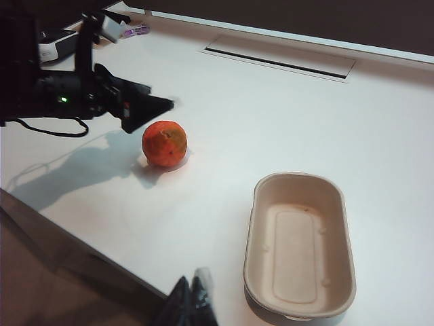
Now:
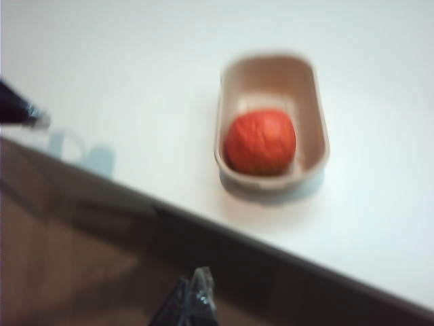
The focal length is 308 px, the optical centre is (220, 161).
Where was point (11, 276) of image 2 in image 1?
[10, 323]
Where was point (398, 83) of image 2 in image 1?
[422, 214]
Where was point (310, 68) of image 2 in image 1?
[339, 192]
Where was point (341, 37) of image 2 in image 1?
[368, 156]
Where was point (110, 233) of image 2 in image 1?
[115, 293]
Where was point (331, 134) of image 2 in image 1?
[355, 260]
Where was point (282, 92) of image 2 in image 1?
[310, 207]
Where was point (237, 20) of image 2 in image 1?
[271, 125]
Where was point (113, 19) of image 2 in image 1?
hidden
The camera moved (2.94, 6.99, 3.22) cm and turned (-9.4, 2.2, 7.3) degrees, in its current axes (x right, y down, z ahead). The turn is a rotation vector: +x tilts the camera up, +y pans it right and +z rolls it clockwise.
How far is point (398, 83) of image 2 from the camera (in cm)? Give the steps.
Match in image 1: (422, 214)
Lens distortion: small
With the camera's turn undone = (422, 214) rotated by (9.4, -2.2, -7.3) degrees = (406, 138)
Disparity in y = 138 - 83 = 55 px
Pixels from centre = 138 - 161 = -23 px
Depth = (focal length * move down - pixels from centre * move ahead) / disparity = (308 * 6.99 - (-23) * 3.22) / 55 = (2152.92 - (-74.06)) / 55 = 2226.98 / 55 = 40.5 cm
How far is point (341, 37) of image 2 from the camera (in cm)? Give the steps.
Match in image 1: (368, 156)
Lens distortion: small
With the camera's turn undone = (368, 156) rotated by (9.4, -2.2, -7.3) degrees = (352, 87)
Disparity in y = 87 - 37 = 50 px
Pixels from centre = 87 - 161 = -74 px
Depth = (focal length * move down - pixels from centre * move ahead) / disparity = (308 * 6.99 - (-74) * 3.22) / 50 = (2152.92 - (-238.28)) / 50 = 2391.2 / 50 = 47.8 cm
